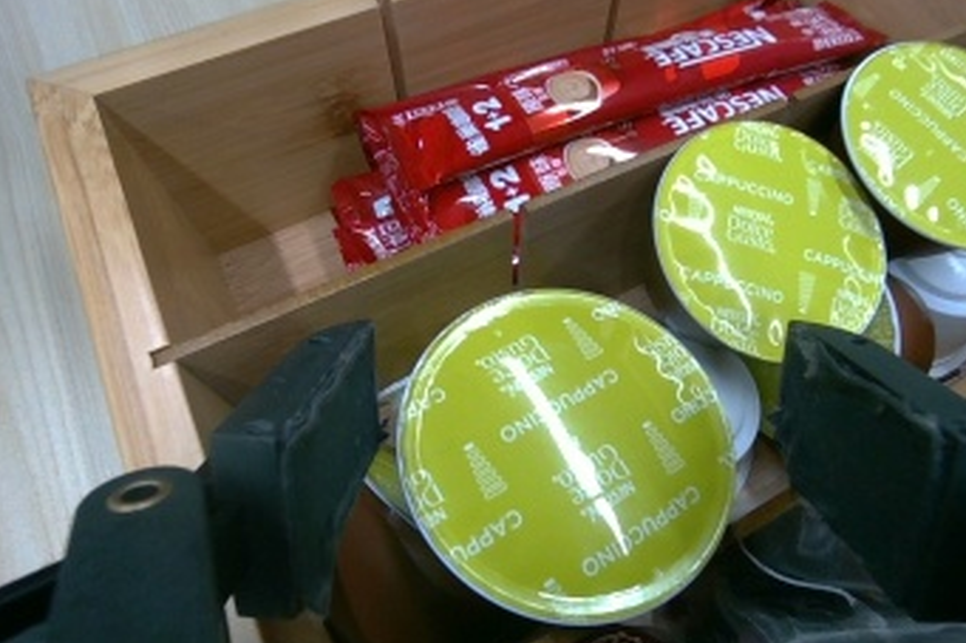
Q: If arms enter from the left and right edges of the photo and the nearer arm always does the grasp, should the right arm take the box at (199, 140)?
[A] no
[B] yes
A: [A]
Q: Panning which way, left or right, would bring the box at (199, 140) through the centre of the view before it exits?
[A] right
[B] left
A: [B]
